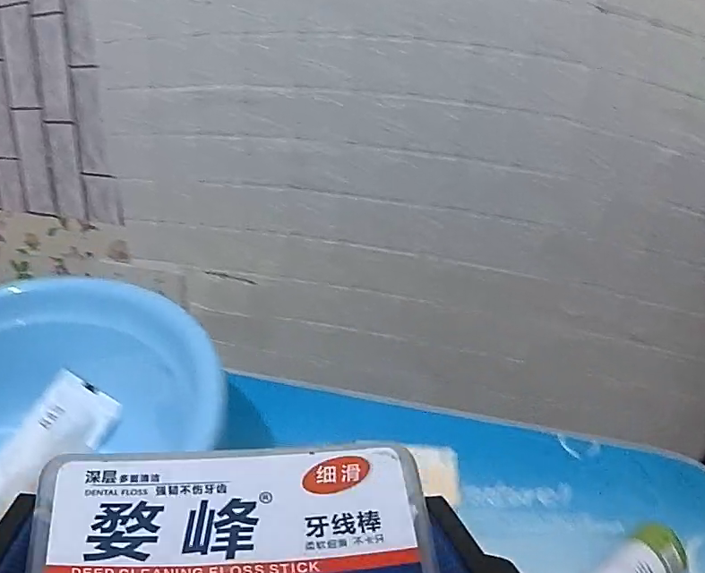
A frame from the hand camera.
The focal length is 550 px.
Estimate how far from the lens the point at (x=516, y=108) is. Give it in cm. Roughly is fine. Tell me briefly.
67 cm.
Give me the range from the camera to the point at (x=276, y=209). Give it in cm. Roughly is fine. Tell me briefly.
81 cm or so.
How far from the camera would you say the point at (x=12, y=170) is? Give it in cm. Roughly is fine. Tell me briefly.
It's 86 cm away.
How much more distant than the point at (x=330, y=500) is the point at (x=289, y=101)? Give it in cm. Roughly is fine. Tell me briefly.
I'd say 63 cm.
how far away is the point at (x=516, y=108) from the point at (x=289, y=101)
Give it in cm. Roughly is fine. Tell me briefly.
They're about 30 cm apart.
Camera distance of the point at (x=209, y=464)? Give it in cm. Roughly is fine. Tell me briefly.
Approximately 10 cm.
